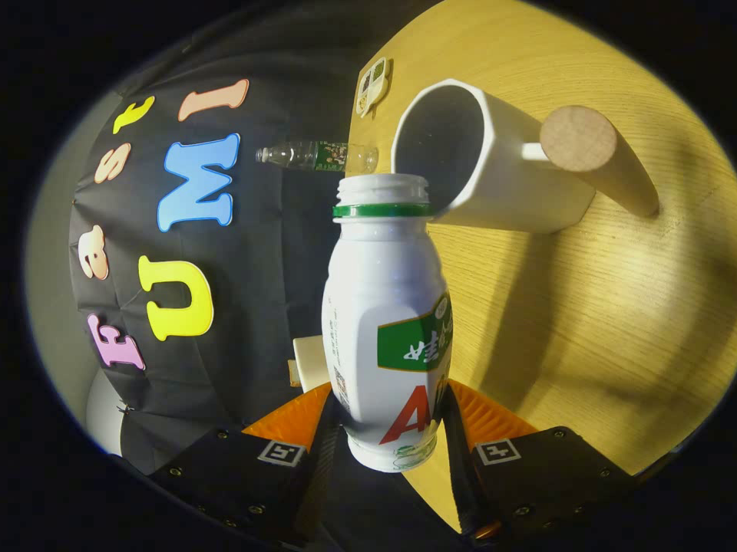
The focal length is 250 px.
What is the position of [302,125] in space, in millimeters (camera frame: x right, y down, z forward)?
(-243, -589, 671)

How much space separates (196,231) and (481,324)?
82.7 cm

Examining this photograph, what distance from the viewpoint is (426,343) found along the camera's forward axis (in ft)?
0.277

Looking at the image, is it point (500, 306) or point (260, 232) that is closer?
point (500, 306)

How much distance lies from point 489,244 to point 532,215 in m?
0.111

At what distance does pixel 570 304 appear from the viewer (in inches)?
5.03

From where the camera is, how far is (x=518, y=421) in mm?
76

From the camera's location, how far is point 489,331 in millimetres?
203

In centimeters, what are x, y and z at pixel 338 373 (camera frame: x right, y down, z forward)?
(-1.4, 4.8, 9.9)

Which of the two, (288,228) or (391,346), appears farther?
(288,228)

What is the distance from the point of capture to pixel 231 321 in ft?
2.416

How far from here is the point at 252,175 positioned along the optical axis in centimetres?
66.6

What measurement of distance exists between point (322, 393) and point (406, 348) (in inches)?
2.76

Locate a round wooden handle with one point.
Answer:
(592, 153)

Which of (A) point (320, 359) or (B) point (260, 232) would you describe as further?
(B) point (260, 232)

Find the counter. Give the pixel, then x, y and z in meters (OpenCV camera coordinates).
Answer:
(588,322), at (0.145, 0.036, 0.113)

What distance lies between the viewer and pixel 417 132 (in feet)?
0.389

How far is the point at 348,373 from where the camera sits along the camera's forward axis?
3.61 inches

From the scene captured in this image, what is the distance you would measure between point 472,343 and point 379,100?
1.871 feet
